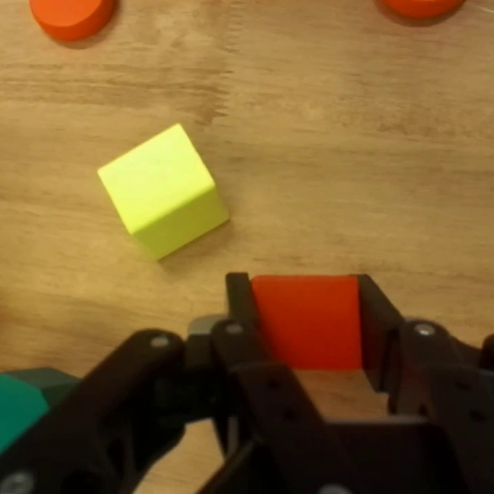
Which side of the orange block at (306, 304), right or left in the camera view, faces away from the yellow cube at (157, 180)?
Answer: right
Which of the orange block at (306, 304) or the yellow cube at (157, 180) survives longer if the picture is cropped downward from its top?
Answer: the orange block
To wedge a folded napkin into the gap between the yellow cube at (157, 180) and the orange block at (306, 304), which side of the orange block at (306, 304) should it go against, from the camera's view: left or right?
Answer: left
